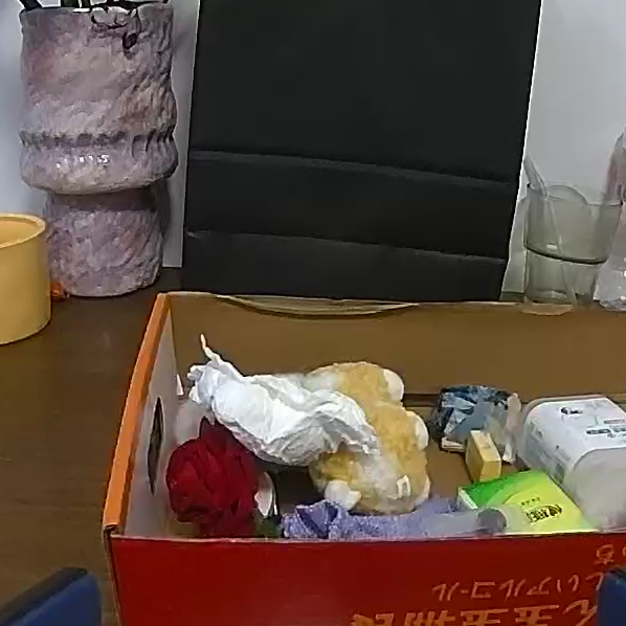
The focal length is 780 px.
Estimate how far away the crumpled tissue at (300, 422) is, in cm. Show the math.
Physical size ≈ 9.3 cm
Edge pixels: (183, 386), (379, 446)
Size in the image = √((379 - 183)² + (446 - 386)²) = 205 px
Depth = focal length × physical size / size in the image = 780 × 9.3 / 205 = 35.4 cm
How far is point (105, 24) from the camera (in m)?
0.526
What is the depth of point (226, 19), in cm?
53.9
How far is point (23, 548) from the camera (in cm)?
35.6
